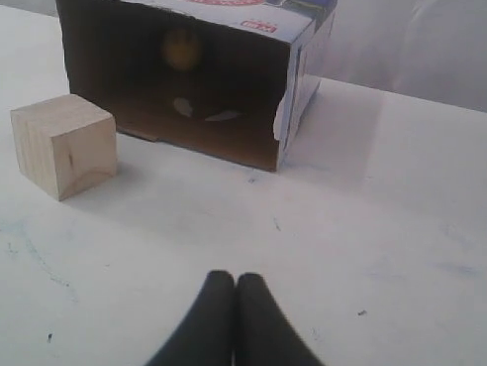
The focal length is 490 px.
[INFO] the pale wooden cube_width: 9cm.
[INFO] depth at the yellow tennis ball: 62cm.
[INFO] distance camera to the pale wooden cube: 39cm.
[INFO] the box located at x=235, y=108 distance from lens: 59cm.
